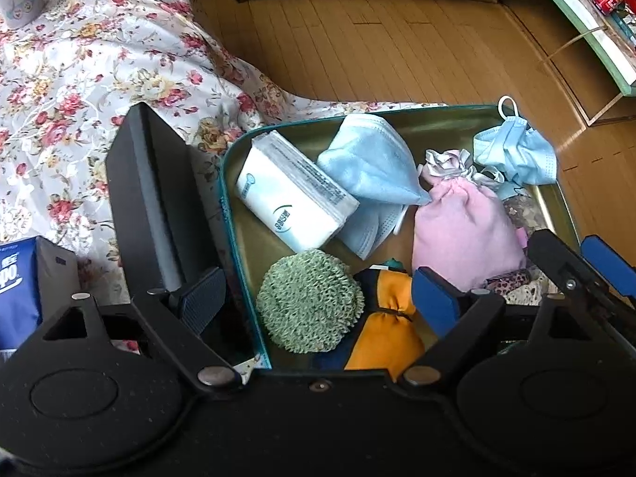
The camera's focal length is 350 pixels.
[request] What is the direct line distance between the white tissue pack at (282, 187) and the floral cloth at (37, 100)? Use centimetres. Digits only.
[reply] 26.2
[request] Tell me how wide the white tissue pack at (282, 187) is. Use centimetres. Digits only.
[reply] 6.9
